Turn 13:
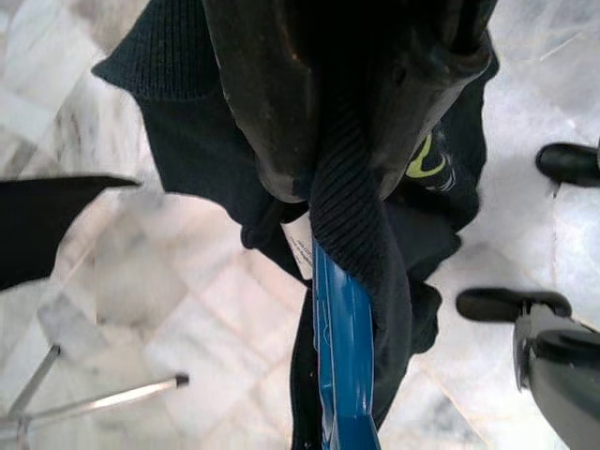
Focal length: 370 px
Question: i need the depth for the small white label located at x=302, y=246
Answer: Around 15.7 centimetres.

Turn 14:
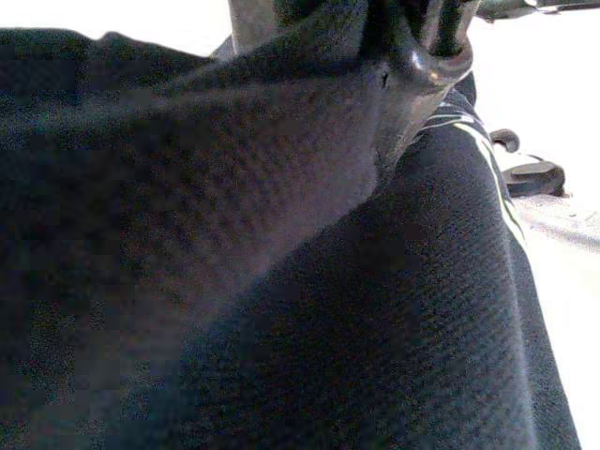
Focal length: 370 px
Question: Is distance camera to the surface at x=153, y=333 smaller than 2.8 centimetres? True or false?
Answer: false

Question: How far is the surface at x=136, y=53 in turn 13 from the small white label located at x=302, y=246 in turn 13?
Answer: Roughly 9.7 centimetres in a straight line.

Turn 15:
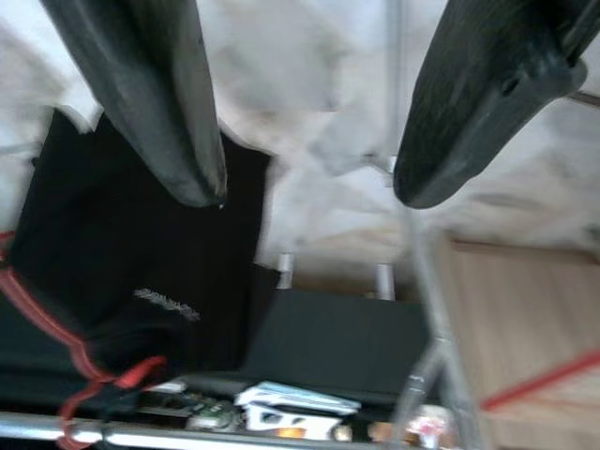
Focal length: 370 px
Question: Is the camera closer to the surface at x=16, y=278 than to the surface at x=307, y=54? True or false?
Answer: true

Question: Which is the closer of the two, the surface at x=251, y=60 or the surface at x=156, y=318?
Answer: The surface at x=156, y=318 sits closer.

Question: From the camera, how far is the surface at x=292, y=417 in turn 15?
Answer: About 110.3 centimetres from the camera.

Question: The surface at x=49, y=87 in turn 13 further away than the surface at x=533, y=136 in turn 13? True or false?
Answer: true

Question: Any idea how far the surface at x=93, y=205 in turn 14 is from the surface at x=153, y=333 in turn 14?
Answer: Looks like 2.2 centimetres.

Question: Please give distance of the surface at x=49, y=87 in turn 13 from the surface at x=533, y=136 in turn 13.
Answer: They're about 121.5 centimetres apart.

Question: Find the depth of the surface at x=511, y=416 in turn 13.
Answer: Maybe 71.1 centimetres.

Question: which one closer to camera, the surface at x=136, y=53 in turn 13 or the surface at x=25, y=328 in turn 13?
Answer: The nearer one is the surface at x=136, y=53 in turn 13.

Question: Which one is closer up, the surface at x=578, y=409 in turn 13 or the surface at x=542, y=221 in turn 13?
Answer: It's the surface at x=578, y=409 in turn 13.

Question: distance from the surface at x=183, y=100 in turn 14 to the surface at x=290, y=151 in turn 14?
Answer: ~2.0 centimetres

